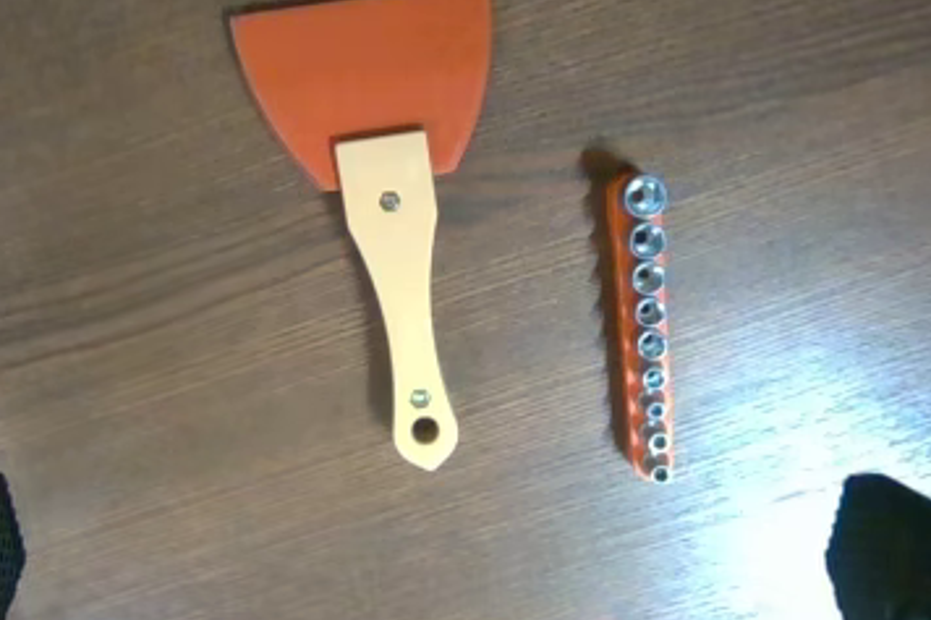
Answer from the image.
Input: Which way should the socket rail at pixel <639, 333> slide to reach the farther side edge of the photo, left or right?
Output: left
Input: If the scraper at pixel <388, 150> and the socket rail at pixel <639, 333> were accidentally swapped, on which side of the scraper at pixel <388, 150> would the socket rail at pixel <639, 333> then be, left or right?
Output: left
